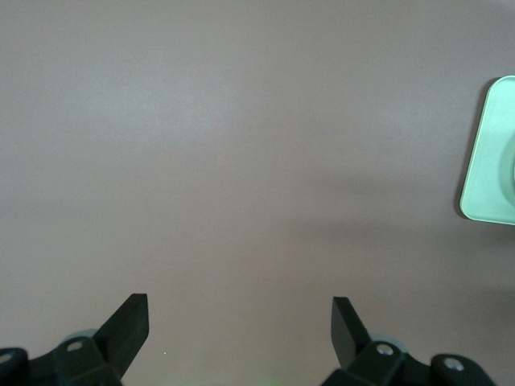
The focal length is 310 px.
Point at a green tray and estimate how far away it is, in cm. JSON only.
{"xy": [488, 189], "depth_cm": 59.1}
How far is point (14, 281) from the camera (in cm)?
64.2
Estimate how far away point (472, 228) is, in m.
0.610
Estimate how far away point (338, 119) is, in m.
0.578
